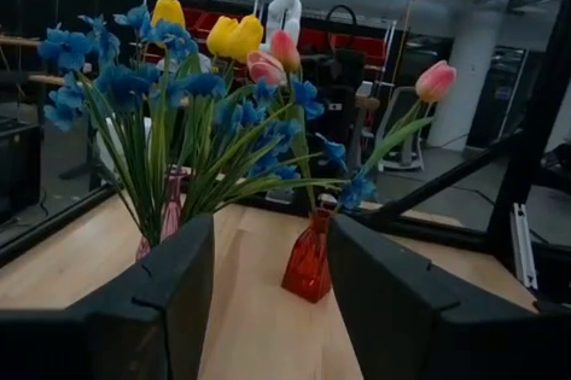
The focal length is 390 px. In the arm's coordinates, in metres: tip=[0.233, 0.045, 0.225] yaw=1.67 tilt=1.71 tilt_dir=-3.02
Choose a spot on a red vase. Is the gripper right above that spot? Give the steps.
Red vase: at (306, 276)
Spot straight below the gripper: below the picture
Offset right in the picture ≈ 0.106 m
Offset up in the picture ≈ 0.366 m
Picture right, in the arm's axes = (cos(yaw), sin(yaw)) = (cos(1.67), sin(1.67)) = (-0.099, 0.995)
Picture up, in the arm's axes = (-sin(yaw), cos(yaw)) = (-0.995, -0.099)
Move = offset right · picture right + offset up · picture up = 0.106 · (-0.099, 0.995) + 0.366 · (-0.995, -0.099) = (-0.375, 0.069) m
Target = tip + move = (0.233, 0.045) + (-0.375, 0.069) = (-0.142, 0.114) m
Length of the move = √((-0.375)² + 0.069²) = 0.381 m
Lined up (within 0.02 m)? 0.381 ≥ 0.02, so no
